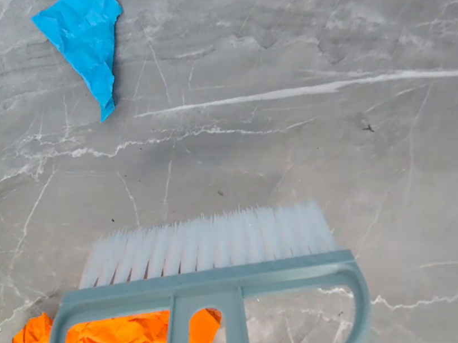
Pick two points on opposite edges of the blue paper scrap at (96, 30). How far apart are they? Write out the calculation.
True size ≈ 4.5 cm
Opposite edges: (62, 54), (119, 15)
Apparent size = √((119 - 62)² + (54 - 15)²) = 69 px
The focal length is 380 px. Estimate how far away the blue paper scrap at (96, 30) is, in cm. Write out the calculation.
Depth = focal length · true size / apparent size = 380 · 4.5 / 69 = 24.8 cm
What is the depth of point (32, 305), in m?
0.232
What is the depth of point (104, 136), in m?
0.244
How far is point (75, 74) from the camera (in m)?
0.259
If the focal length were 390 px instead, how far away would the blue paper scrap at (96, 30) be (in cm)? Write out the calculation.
Depth = focal length · true size / apparent size = 390 · 4.5 / 69 = 25.4 cm
